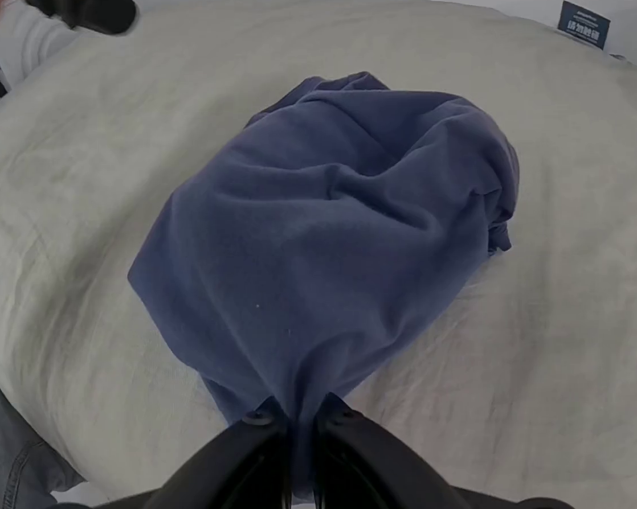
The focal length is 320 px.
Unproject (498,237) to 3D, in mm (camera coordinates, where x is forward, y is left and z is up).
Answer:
(202, -125, 12)

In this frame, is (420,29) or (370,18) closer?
(420,29)

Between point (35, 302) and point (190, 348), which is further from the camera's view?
point (35, 302)

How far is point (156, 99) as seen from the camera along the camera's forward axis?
363mm

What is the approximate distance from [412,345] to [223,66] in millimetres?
434

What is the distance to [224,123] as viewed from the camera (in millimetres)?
310

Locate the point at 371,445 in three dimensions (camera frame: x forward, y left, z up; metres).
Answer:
(0.071, -0.013, -0.047)

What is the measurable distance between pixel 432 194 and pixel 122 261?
0.221 meters

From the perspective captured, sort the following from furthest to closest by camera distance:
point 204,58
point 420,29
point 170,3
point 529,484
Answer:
point 170,3
point 420,29
point 204,58
point 529,484

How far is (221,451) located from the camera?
0.068 m

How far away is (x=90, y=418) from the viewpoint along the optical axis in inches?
6.26

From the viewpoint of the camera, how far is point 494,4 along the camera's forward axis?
709mm

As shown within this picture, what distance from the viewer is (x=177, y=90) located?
37.0cm

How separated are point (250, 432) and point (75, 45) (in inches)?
52.79

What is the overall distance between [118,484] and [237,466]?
0.162 metres

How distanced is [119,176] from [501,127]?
39.5cm

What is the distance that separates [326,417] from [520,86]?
473 mm

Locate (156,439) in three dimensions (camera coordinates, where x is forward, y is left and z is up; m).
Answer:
(0.154, 0.094, -0.108)

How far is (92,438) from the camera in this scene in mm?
154

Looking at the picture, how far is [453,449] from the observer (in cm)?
14.3

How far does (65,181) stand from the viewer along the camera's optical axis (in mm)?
283

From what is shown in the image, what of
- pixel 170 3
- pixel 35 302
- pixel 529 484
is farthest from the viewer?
pixel 170 3

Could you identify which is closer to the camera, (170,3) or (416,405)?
(416,405)
